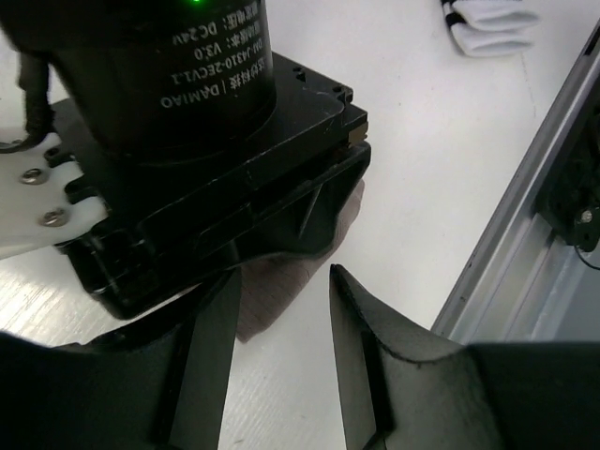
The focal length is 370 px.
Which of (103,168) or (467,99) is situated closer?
(103,168)

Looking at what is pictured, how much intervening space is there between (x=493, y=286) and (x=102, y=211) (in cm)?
27.1

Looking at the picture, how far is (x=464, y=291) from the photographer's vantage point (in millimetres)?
264

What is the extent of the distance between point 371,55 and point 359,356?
0.222 meters

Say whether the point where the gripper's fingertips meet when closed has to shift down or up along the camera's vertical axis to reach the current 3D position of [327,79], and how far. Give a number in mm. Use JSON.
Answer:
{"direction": "up", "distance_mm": 67}

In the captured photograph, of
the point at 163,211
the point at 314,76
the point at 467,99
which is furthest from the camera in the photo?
the point at 467,99

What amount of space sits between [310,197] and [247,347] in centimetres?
11.0

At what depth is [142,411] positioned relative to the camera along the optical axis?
0.201 feet

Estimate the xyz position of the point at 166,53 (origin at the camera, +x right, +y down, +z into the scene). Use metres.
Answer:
(-0.027, -0.036, 0.076)

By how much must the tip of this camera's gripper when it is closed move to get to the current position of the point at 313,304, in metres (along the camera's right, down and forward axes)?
(0.015, 0.029, 0.073)

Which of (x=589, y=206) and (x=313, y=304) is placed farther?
(x=589, y=206)

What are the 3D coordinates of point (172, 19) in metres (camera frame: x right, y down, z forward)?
(-0.025, -0.041, 0.072)

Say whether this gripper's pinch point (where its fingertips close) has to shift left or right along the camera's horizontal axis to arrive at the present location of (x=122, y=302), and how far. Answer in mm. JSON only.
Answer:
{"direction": "left", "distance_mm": 39}

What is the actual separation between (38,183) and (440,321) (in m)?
0.244

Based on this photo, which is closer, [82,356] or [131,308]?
[82,356]

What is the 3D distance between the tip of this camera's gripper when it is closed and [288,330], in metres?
0.079

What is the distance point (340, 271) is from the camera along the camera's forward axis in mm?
133

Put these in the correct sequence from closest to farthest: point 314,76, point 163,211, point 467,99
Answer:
1. point 163,211
2. point 314,76
3. point 467,99

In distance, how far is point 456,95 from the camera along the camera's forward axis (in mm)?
268

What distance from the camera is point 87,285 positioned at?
90mm

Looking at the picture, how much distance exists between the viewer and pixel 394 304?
0.242m

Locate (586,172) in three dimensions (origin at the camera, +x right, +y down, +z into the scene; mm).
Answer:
(237, -45, 299)

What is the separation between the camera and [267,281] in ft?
0.637

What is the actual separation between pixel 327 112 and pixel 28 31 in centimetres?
7.2

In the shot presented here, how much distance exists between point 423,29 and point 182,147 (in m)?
0.239

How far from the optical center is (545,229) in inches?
11.59

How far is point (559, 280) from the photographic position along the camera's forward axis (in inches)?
11.58
